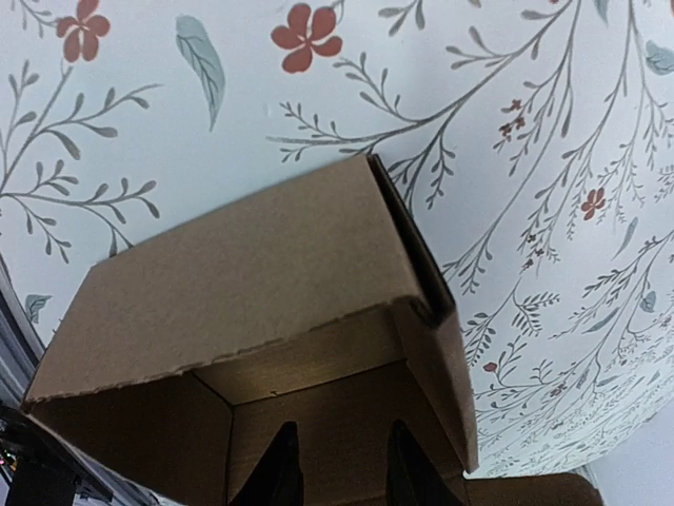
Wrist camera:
Distance of the plain brown cardboard paper box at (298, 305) from the gripper fingertips? I'd put it at 5.6 centimetres.
